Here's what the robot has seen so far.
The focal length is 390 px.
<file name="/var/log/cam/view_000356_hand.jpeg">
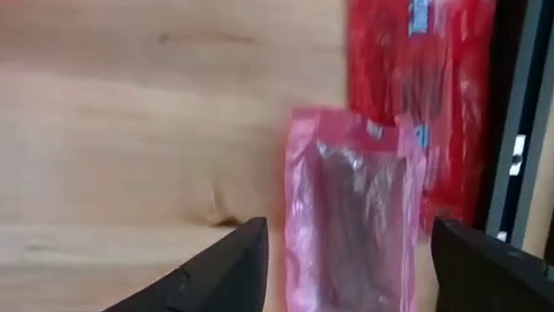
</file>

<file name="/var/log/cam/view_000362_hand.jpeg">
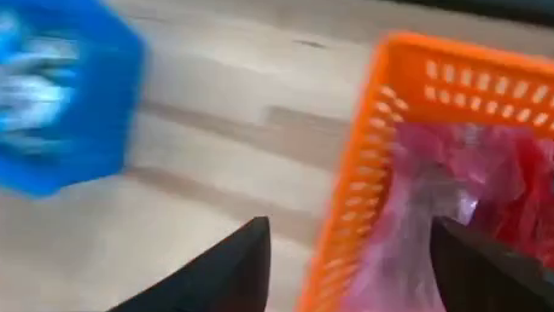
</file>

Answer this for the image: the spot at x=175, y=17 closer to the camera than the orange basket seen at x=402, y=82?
nope
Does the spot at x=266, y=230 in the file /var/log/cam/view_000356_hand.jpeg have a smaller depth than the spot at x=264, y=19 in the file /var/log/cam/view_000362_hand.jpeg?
yep
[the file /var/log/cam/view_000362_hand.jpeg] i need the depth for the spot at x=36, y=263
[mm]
roughly 297 mm
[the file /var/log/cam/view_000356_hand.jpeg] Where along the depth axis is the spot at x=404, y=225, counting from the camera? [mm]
roughly 142 mm
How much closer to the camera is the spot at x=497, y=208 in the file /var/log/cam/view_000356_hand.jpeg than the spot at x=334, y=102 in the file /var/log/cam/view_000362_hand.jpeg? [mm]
74 mm
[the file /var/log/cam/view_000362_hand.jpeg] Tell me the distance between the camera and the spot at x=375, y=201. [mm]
roughly 196 mm
